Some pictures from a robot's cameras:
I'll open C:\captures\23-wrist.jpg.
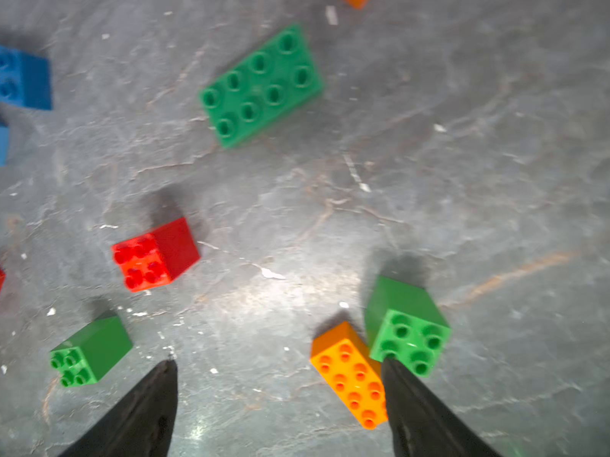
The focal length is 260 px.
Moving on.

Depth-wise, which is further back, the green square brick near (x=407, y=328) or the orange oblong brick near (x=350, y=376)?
the orange oblong brick

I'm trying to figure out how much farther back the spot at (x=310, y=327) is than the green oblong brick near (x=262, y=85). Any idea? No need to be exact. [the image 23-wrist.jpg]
about 6 cm

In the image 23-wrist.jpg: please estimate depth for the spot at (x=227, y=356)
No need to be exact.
about 21 cm

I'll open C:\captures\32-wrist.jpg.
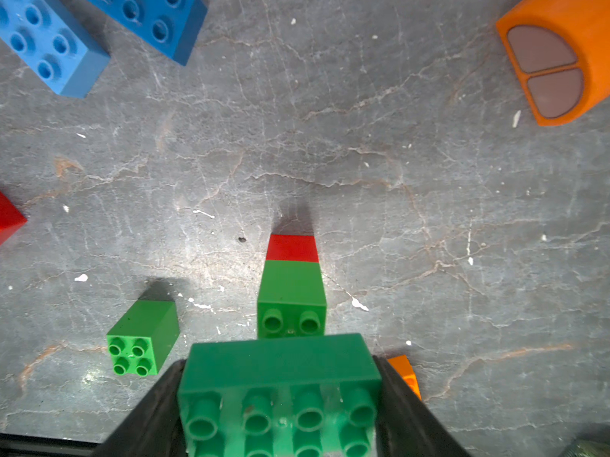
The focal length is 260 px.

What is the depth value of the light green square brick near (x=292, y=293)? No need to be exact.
about 13 cm

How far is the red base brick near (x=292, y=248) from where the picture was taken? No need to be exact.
about 17 cm

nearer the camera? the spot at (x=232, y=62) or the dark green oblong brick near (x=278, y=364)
the dark green oblong brick near (x=278, y=364)

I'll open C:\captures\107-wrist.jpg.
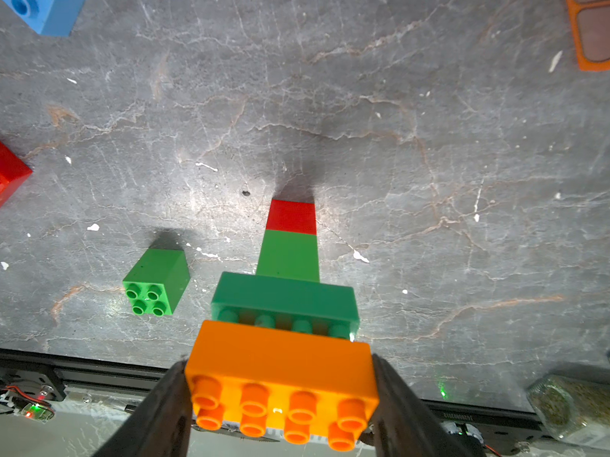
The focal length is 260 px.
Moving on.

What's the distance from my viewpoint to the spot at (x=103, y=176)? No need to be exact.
about 18 cm

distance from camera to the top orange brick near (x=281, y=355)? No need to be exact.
about 9 cm

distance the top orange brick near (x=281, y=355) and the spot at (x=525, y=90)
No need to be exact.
about 19 cm

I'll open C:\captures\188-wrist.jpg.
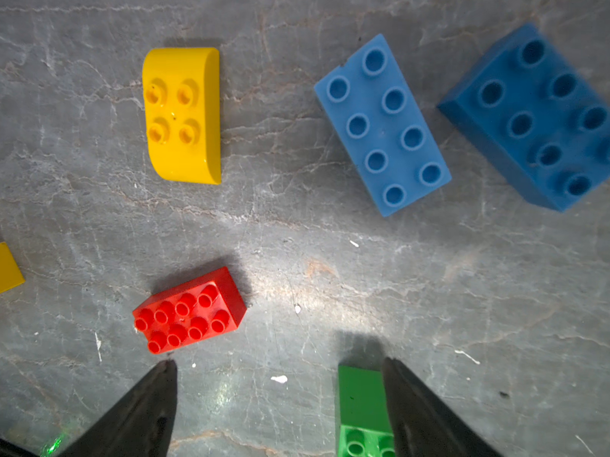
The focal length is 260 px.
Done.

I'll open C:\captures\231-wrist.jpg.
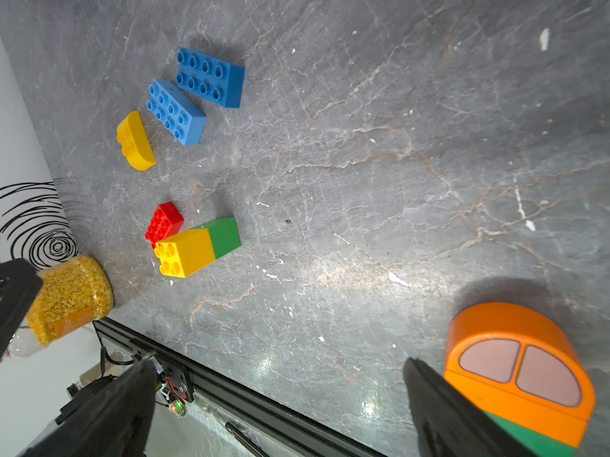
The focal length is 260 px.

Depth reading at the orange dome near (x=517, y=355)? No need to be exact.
about 16 cm

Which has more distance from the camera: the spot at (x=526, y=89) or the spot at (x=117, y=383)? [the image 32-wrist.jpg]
the spot at (x=117, y=383)

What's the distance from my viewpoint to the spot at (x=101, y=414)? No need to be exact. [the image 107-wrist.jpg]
about 35 cm

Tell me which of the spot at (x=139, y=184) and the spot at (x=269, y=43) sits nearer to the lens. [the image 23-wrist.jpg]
the spot at (x=269, y=43)

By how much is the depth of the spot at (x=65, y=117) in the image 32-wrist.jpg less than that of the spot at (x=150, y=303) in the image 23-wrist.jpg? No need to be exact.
5 cm

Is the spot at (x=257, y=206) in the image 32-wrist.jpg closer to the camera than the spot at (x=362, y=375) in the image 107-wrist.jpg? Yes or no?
no

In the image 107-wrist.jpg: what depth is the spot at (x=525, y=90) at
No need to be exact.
about 16 cm

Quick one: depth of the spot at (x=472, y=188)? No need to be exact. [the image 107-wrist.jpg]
about 19 cm

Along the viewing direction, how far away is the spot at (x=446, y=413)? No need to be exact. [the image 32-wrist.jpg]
about 25 cm

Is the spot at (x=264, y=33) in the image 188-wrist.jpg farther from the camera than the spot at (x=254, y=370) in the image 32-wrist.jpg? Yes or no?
yes

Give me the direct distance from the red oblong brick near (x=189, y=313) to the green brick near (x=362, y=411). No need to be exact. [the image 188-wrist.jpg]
about 11 cm

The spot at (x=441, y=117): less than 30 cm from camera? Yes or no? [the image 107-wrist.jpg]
yes

